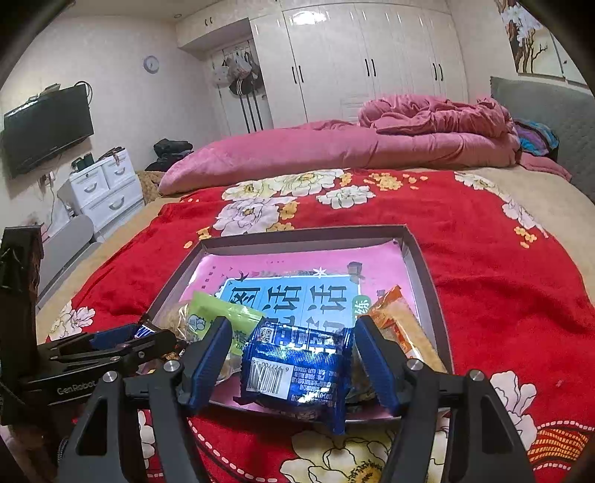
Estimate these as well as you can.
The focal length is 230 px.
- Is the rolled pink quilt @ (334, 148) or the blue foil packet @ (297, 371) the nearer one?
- the blue foil packet
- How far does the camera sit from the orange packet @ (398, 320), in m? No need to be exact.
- approx. 0.16 meters
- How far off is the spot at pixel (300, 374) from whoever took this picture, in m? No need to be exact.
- approx. 0.12 meters
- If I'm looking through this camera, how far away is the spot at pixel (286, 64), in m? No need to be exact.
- approx. 1.82 meters
